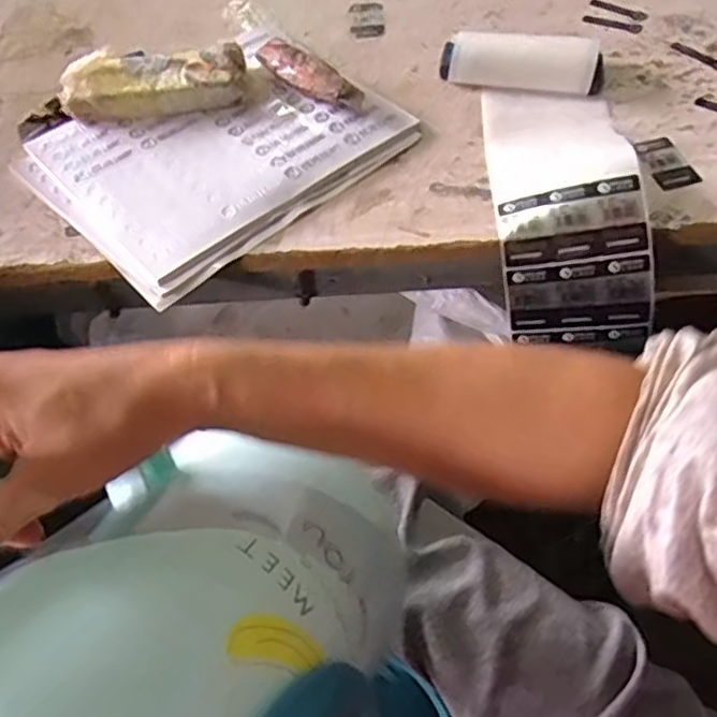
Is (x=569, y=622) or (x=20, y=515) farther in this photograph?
(x=569, y=622)

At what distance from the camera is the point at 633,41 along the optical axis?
2.110ft

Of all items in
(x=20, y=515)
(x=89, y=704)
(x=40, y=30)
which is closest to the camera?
(x=89, y=704)

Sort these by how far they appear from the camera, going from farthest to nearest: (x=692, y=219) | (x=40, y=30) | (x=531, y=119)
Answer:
(x=40, y=30) → (x=531, y=119) → (x=692, y=219)

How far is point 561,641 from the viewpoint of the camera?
1.401 feet

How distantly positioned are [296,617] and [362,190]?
0.35 meters

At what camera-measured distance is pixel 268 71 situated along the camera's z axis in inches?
23.75

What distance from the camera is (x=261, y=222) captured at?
513 mm

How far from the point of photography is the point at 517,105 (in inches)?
23.19

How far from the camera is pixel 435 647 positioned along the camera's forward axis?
0.43 meters

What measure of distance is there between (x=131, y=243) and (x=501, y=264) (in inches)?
10.40

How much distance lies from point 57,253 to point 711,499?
454mm

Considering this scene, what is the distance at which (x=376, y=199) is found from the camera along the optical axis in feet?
1.75

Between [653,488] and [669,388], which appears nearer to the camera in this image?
[653,488]

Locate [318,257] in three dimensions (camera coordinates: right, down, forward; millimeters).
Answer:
(-29, -72, 503)

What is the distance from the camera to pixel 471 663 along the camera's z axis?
0.42 meters

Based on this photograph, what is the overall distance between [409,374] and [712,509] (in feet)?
0.38

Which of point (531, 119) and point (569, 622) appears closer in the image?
point (569, 622)

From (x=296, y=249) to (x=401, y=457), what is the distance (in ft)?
0.83

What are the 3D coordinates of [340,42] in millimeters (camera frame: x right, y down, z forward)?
(-17, -299, 668)

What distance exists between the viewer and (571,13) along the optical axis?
2.198 ft

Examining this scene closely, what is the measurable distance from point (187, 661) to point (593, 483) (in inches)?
6.78

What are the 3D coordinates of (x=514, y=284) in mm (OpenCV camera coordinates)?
(115, -54, 519)
